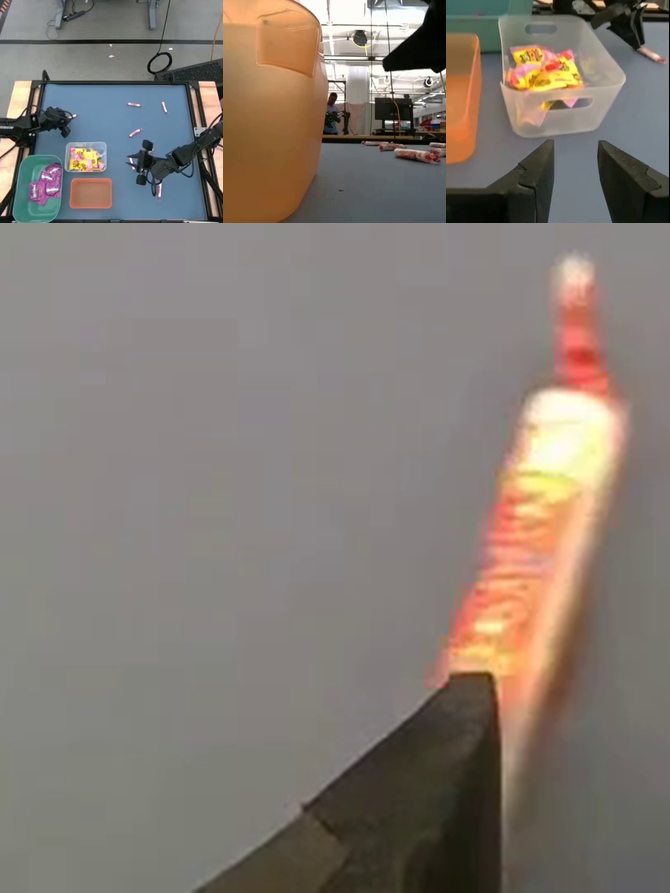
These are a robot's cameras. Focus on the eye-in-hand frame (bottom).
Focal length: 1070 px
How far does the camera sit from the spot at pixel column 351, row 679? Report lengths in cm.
13.5
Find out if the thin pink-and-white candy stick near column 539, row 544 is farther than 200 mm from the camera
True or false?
False
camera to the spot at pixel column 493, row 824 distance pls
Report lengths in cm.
8.9
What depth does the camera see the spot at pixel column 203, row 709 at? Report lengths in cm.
13.7
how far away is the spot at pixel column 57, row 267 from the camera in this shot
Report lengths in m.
0.170
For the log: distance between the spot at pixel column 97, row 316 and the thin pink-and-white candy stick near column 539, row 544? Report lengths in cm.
7.7
